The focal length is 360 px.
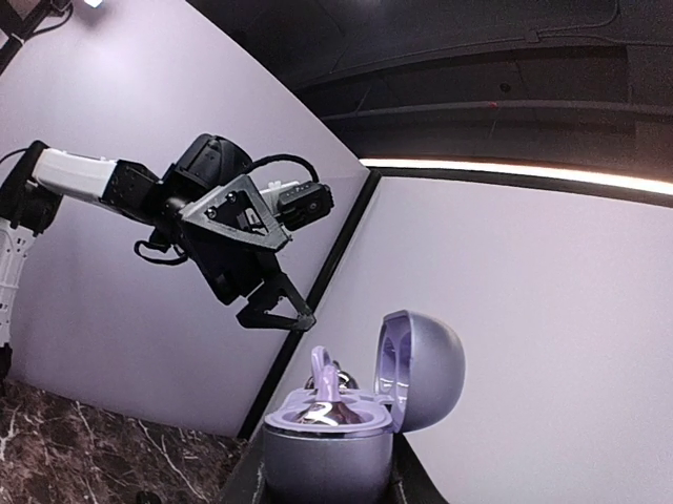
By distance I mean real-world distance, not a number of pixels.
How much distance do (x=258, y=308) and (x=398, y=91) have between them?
3.385 m

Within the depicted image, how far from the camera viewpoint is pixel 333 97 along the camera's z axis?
11.759 feet

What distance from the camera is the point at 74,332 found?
657mm

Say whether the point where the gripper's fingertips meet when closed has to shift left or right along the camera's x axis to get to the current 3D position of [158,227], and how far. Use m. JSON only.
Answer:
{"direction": "left", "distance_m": 0.182}

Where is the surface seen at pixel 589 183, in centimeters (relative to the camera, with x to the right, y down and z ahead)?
(62.2, -16.4, 68.6)

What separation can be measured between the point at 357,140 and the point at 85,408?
12.550 ft

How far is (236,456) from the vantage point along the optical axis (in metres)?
0.823

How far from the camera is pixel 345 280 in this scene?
1.055 meters

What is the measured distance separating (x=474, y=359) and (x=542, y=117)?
2662mm

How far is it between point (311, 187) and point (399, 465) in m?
0.295

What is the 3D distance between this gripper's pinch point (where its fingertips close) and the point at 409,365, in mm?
34

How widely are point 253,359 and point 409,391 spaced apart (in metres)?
0.991

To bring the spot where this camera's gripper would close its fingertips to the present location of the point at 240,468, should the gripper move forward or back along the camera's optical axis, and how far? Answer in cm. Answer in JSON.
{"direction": "back", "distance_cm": 2.6}

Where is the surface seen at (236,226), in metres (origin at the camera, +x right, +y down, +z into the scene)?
(-0.073, -0.021, 0.283)

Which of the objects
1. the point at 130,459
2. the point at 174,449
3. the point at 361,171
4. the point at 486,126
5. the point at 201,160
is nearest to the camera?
the point at 201,160

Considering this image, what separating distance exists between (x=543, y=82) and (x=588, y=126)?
50.6 cm

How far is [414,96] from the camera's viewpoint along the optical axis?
10.284 feet

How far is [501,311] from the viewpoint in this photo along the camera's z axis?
711 mm

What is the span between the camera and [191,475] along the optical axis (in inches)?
24.84

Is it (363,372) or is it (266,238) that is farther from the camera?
(363,372)

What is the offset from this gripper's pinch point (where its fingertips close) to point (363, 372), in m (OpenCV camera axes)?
(0.092, 0.248, 0.775)

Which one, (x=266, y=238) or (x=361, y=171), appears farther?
(x=361, y=171)

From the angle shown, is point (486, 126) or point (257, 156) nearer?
point (257, 156)

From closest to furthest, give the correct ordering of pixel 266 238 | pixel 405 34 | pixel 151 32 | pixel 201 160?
1. pixel 266 238
2. pixel 201 160
3. pixel 151 32
4. pixel 405 34

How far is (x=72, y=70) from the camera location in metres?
0.548

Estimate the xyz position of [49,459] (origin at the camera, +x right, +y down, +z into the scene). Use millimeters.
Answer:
(-462, 345, 408)

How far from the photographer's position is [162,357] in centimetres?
81.4
